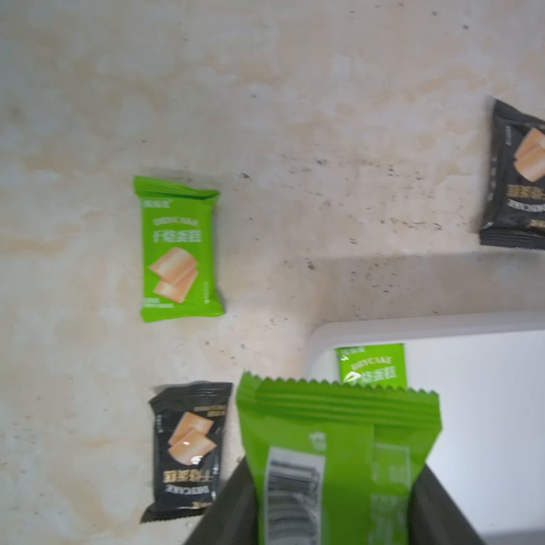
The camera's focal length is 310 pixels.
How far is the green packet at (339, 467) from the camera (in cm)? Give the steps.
Actual span ≈ 3.8 cm
Endpoints: (246, 458), (418, 475)
Apparent span = √((418 - 246)² + (475 - 458)²) = 173 px
Distance = focal length × actual span / apparent span = 310 × 3.8 / 173 = 6.8 cm
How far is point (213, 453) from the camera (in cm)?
19.2
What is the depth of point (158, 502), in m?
0.191
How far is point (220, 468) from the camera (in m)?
0.192
